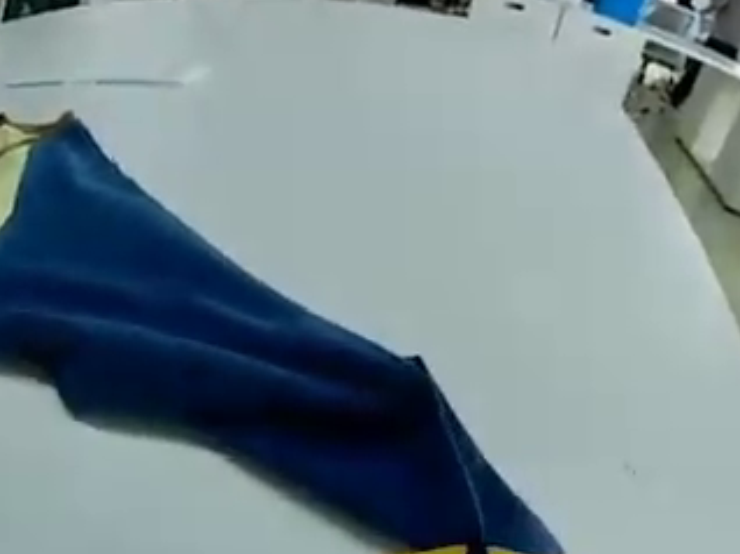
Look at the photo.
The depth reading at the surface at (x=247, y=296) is 201 mm.
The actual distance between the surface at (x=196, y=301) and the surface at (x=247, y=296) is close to 22 mm.
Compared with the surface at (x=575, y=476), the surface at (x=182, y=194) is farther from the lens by 124 mm.
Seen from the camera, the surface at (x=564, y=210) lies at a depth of 299 mm.
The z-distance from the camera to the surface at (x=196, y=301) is 194 mm.
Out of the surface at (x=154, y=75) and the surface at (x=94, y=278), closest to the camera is the surface at (x=94, y=278).
